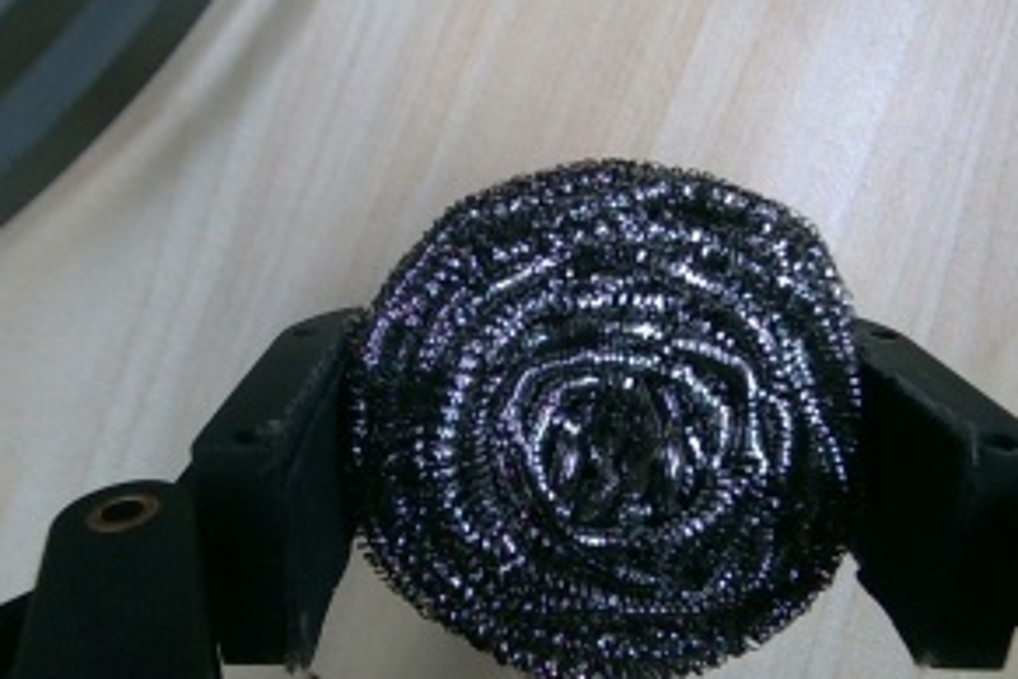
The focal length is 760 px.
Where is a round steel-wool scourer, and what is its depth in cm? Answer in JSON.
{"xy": [603, 379], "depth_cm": 7.8}
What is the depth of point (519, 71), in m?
0.15
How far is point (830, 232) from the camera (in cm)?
15.2
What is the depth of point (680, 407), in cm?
7.8
